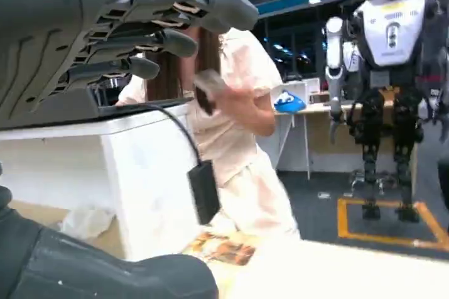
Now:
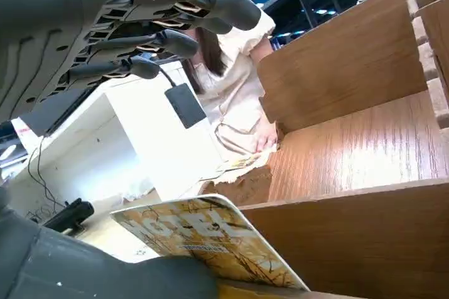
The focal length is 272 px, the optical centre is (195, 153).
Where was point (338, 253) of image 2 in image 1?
out of view
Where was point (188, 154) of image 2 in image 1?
[170, 220]
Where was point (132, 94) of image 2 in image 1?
[130, 141]
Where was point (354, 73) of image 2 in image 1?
out of view
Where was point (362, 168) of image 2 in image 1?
out of view
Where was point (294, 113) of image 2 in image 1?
out of view
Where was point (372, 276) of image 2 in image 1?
out of view
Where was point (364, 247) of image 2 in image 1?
out of view
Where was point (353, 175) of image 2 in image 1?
out of view
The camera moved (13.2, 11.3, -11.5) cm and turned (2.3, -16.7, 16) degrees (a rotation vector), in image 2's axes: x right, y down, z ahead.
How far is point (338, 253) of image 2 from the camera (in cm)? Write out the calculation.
Same point in image 1: out of view, so can't triangulate
Estimated depth ≈ 9.1 cm
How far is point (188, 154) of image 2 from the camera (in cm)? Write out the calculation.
Same point in image 1: (170, 220)
Lens distortion: small
Corrected for the turn = (170, 220) rotated by (-2.3, 16.7, -16) degrees = (271, 227)
Disparity in x = 271 - 188 = 83 px
Pixels from centre = 271 - 195 = 76 px
Depth = (focal length × move right - pixels from centre × move ahead) / disparity = (272 × 13.2 - 76 × (-11.5)) / 83 = (3590.4 - (-874)) / 83 = 4464.4 / 83 = 53.8 cm
